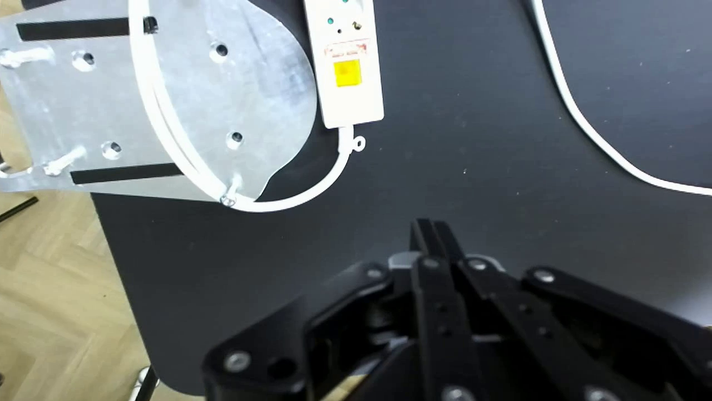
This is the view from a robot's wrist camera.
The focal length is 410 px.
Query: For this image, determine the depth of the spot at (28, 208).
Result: Approx. 1.097 m.
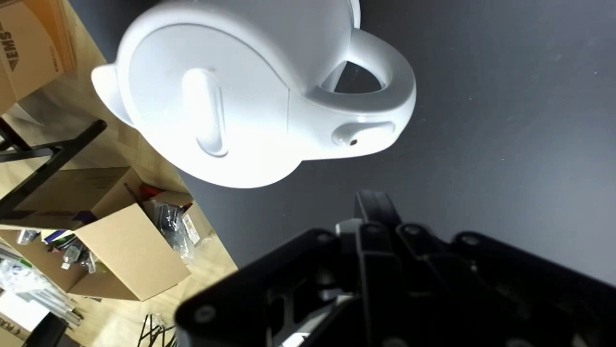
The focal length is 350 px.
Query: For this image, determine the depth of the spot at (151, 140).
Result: Approx. 0.236 m.
